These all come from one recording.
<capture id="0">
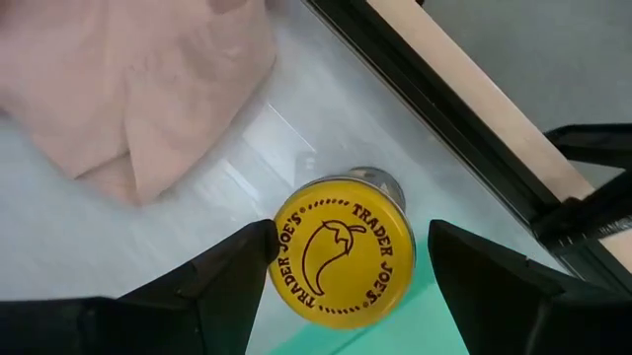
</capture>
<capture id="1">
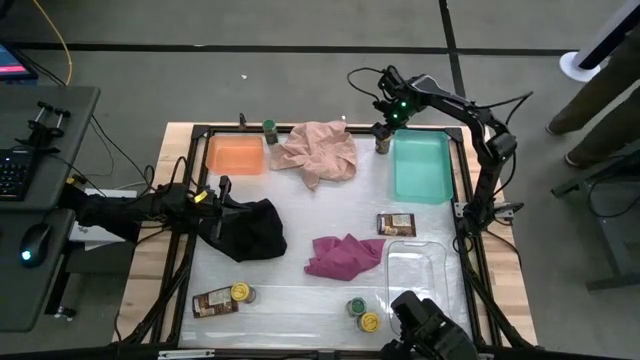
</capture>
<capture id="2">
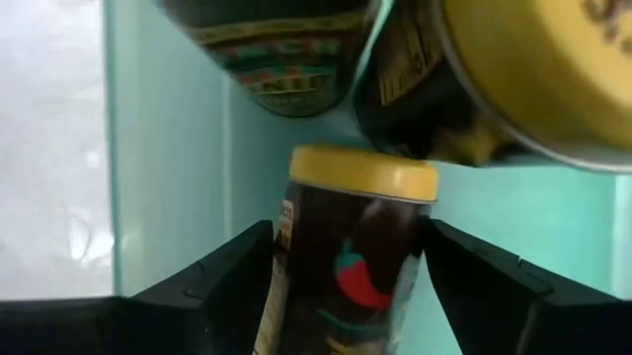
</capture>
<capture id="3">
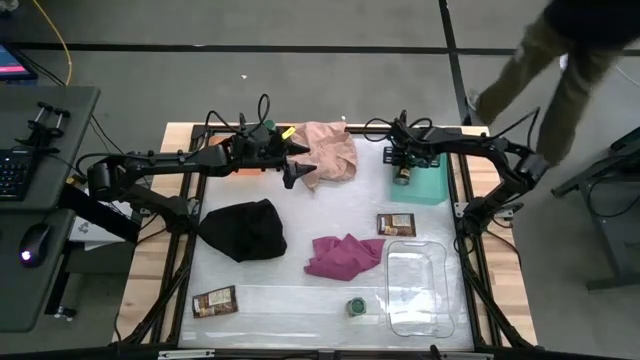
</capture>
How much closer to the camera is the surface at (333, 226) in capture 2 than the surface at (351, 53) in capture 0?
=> 111 millimeters
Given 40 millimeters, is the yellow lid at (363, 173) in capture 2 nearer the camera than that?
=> No
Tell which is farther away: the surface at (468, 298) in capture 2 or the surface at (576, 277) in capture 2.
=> The surface at (576, 277) in capture 2
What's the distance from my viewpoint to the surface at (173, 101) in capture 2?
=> 136 millimeters
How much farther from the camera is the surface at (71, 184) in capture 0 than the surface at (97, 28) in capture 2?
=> 96 millimeters
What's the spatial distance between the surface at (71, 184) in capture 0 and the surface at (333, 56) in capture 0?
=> 207 millimeters
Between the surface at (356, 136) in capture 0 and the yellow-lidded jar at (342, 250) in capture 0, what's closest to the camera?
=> The yellow-lidded jar at (342, 250) in capture 0
